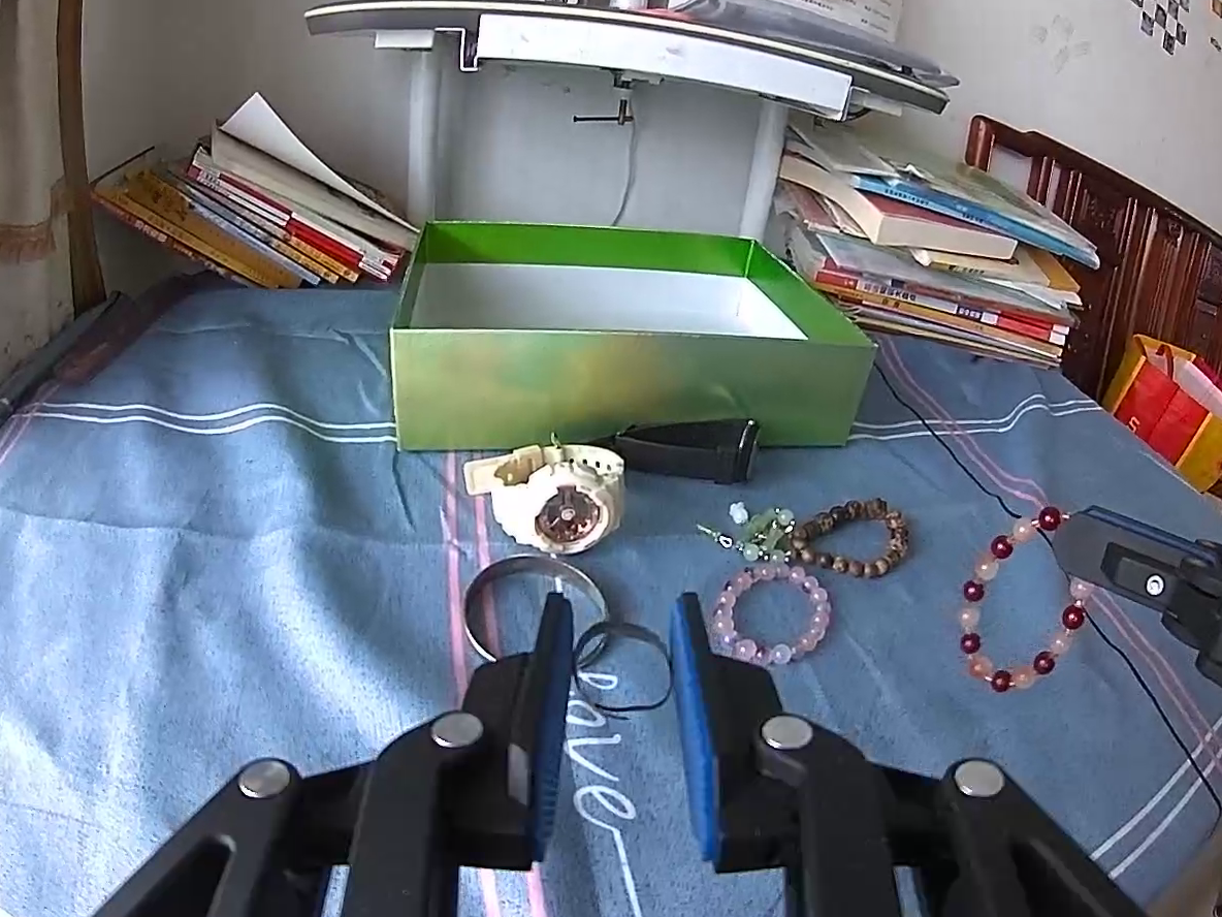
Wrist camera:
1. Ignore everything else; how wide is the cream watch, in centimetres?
5.8 cm
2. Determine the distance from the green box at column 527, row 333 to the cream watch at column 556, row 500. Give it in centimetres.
8.6 cm
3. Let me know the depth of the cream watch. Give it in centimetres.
26.9 cm
